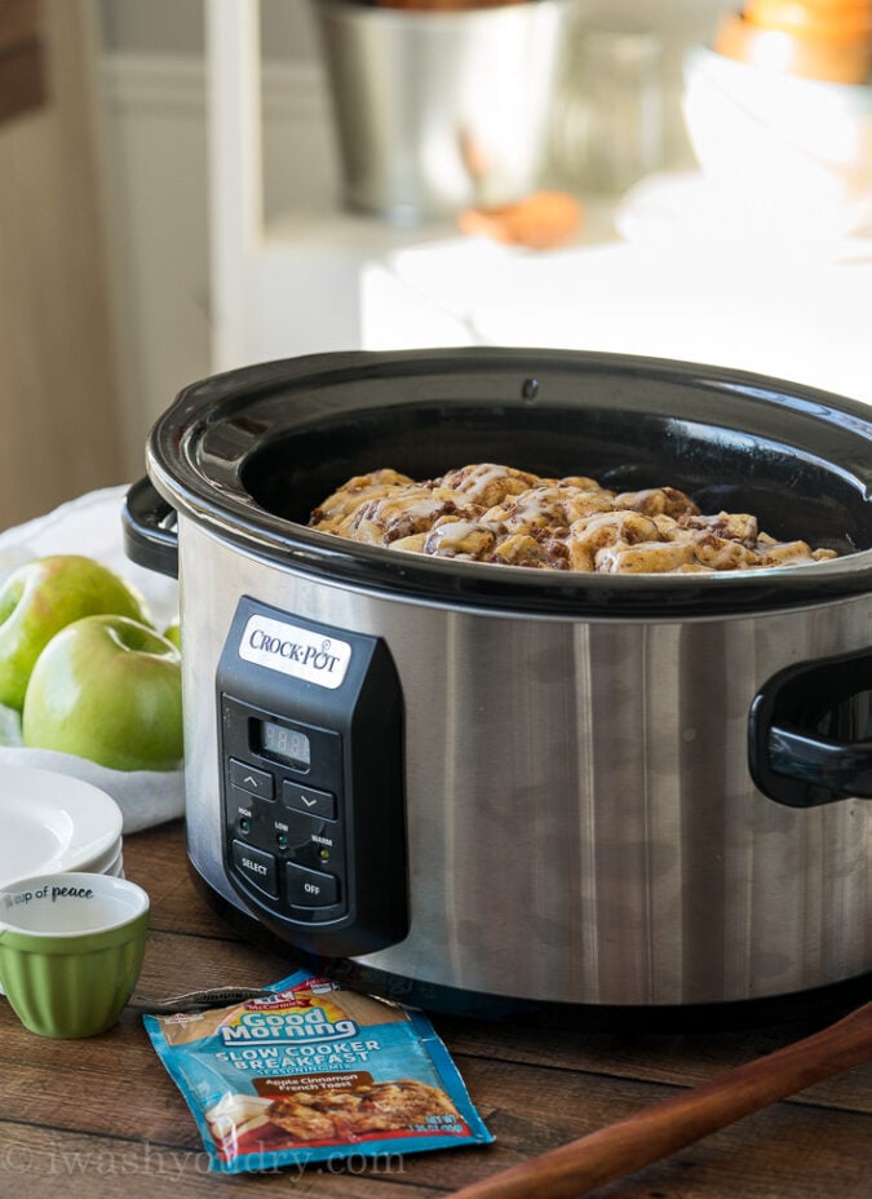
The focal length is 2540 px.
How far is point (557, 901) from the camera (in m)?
0.99
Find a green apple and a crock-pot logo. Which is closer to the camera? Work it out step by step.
Green apple: at (107, 695), depth ≈ 118.2 cm
Crock-pot logo: at (295, 651), depth ≈ 100.6 cm
Compare the depths: 100.6 < 118.2
Answer: crock-pot logo
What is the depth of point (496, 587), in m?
0.94
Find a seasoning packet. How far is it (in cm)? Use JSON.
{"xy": [314, 1079], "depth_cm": 98.0}
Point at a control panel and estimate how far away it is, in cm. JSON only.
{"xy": [313, 781], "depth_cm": 101.3}
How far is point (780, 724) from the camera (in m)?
0.96
